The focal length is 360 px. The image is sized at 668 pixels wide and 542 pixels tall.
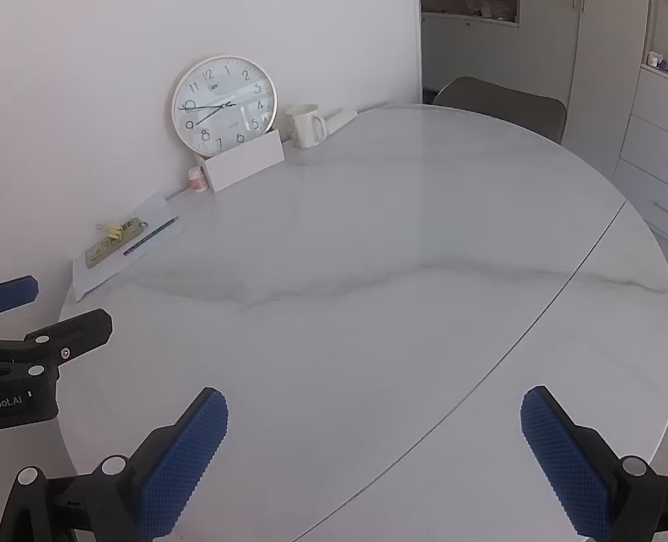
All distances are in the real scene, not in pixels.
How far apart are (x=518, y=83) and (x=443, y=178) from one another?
5.924 feet

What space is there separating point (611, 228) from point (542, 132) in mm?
446

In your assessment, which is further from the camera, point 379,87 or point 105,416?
point 379,87

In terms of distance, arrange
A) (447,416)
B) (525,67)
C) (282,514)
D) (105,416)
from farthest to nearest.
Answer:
(525,67)
(105,416)
(447,416)
(282,514)

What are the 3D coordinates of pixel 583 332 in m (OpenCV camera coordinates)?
(0.337, 0.081, 0.395)

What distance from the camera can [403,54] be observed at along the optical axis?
103.7 centimetres

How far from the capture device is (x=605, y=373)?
34.4cm

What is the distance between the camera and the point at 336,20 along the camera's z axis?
0.835m

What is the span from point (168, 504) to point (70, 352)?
0.322 feet

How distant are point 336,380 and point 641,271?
0.542 m

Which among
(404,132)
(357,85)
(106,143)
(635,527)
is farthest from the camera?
(357,85)

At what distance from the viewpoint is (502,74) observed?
6.286ft

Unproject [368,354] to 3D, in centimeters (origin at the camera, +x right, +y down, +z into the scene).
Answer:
(4.2, 10.3, 43.3)

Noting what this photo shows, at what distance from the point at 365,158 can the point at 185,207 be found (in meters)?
0.432

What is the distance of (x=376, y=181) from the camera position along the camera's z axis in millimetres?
723

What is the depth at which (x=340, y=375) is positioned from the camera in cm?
41.7

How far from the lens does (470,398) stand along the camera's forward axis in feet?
1.203

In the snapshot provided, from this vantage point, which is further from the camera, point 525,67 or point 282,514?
point 525,67

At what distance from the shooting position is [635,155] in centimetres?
143.5

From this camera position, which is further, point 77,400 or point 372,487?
point 77,400

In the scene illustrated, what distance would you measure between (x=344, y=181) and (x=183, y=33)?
529 millimetres

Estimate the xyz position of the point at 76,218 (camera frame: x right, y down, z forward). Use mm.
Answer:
(-622, -133, 689)

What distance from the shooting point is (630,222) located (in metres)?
0.537
